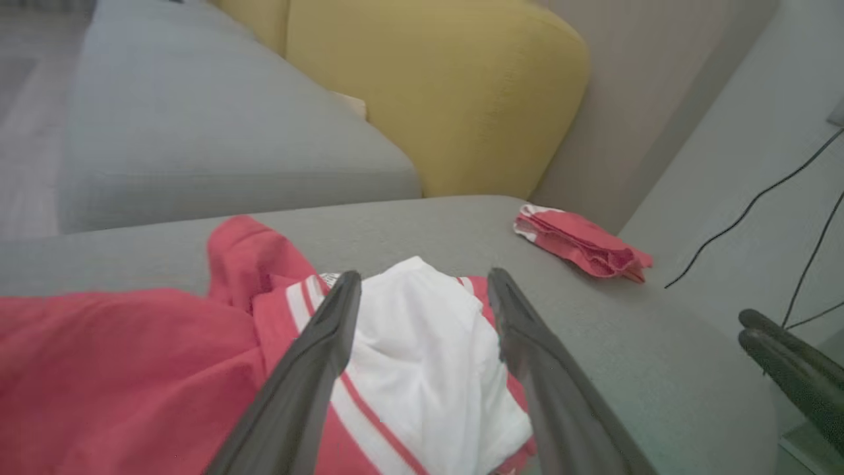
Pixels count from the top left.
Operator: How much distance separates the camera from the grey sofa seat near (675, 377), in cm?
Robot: 31 centimetres
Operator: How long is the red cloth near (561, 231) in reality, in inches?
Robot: 8 inches
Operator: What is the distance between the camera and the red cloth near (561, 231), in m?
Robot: 0.41 metres
